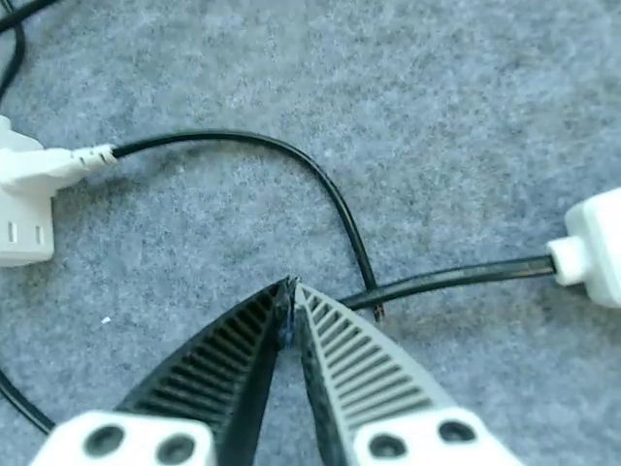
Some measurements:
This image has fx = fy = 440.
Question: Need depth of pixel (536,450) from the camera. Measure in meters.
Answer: Looks like 0.120 meters.

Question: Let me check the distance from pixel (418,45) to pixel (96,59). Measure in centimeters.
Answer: I'd say 12.7 centimeters.

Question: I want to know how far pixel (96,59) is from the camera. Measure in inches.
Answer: Somewhere near 7.0 inches.

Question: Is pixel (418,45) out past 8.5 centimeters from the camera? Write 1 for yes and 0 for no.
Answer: 1

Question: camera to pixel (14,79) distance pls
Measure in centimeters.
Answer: I'd say 18.8 centimeters.

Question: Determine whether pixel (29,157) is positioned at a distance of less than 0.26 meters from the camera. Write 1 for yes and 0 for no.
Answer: 1

